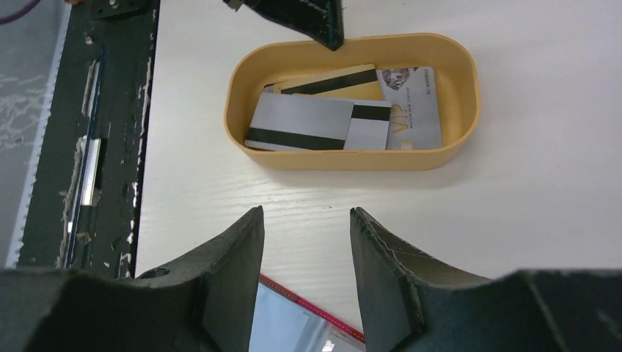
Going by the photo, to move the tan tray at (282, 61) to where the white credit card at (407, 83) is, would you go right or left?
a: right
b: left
a
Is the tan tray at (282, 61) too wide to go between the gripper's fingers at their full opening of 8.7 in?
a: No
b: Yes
a
